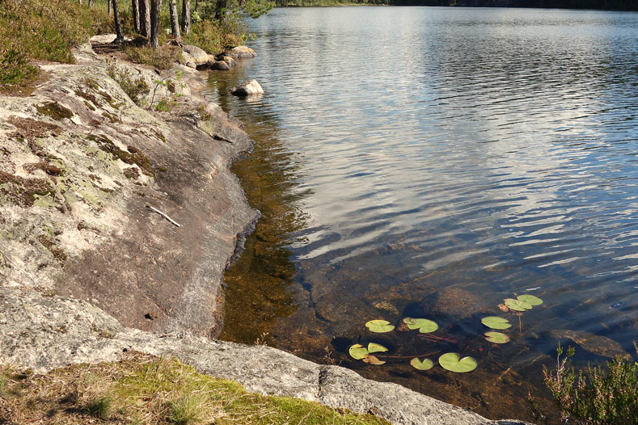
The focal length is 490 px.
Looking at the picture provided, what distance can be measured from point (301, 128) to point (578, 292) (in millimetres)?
13275

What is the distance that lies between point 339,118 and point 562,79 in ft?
61.4

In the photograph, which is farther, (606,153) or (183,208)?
(606,153)

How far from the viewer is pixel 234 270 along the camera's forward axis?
371 inches

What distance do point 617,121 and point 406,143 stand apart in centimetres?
1016

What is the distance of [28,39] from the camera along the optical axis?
1213cm

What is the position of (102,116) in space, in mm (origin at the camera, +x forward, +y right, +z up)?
(11279, -5130, 2266)

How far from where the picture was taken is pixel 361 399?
15.5 ft

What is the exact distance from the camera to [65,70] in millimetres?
12147

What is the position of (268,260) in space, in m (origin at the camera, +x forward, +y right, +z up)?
(9.91, -1.04, -0.96)

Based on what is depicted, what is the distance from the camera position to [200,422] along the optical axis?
375 centimetres

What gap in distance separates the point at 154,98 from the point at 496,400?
14.3 meters

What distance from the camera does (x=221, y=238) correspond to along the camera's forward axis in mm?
10137

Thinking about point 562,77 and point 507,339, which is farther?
point 562,77

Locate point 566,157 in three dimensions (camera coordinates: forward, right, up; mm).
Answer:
(16750, 8097, 1838)

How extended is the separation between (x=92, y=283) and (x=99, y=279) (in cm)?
12

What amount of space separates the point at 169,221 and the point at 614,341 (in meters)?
7.62

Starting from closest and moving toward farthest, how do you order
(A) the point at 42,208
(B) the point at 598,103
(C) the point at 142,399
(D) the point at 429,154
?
(C) the point at 142,399 → (A) the point at 42,208 → (D) the point at 429,154 → (B) the point at 598,103

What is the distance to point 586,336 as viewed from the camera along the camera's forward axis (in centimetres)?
792

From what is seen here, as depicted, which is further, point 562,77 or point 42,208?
point 562,77

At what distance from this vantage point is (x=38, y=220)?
6.88 m

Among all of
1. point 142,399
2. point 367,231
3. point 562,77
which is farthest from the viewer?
point 562,77

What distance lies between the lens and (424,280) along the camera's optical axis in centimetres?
931
